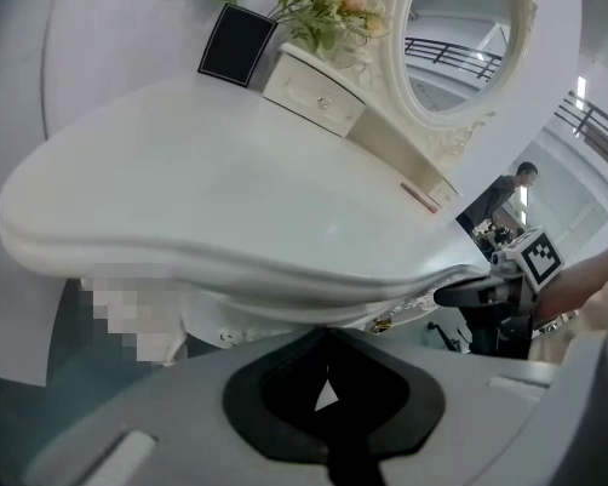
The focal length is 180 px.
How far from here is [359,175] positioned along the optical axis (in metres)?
0.23

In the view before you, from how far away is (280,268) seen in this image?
80 mm

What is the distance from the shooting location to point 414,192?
0.32 metres

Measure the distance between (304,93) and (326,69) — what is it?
1.97 inches

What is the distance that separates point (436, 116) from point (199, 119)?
637mm

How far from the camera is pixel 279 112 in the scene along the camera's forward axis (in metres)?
0.24

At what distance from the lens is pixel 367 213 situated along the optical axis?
0.523ft

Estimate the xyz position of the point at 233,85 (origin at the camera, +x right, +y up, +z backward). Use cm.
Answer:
(-12.5, 25.8, -24.0)

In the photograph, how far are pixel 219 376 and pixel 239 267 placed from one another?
0.04 meters

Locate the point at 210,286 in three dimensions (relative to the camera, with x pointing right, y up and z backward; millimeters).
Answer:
(-43, -20, -79)

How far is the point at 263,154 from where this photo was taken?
0.14 m

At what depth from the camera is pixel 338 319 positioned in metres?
0.11

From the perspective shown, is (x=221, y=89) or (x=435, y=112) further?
(x=435, y=112)

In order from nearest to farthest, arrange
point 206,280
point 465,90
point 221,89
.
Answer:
point 206,280 → point 221,89 → point 465,90

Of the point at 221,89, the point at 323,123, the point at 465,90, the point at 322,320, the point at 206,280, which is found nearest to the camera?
the point at 206,280

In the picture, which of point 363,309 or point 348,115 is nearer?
point 363,309

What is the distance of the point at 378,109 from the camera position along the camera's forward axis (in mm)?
270

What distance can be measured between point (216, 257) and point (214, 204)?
1.35 inches

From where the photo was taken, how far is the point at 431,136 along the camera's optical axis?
44.9cm

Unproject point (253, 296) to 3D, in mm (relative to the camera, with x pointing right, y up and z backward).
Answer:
(-27, -28, -95)

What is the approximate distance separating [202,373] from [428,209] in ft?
1.42

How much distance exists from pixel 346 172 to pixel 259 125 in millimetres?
112
